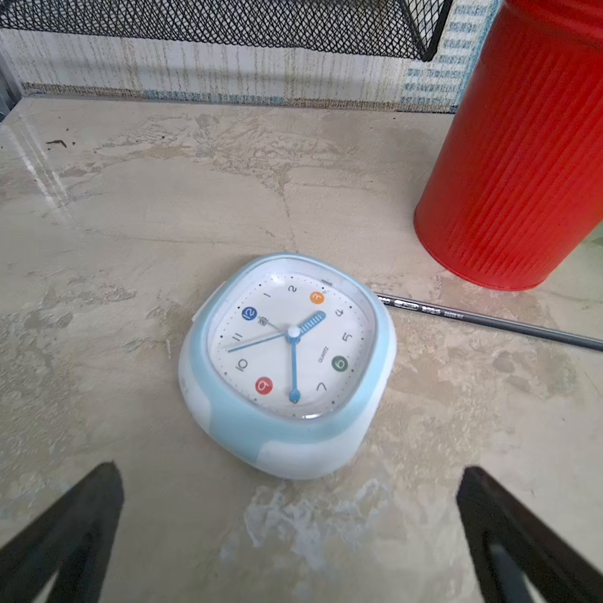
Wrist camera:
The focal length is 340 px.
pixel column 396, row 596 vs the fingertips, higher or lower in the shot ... lower
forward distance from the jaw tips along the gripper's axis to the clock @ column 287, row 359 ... 2.3 inches
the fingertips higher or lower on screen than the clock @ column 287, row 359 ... lower
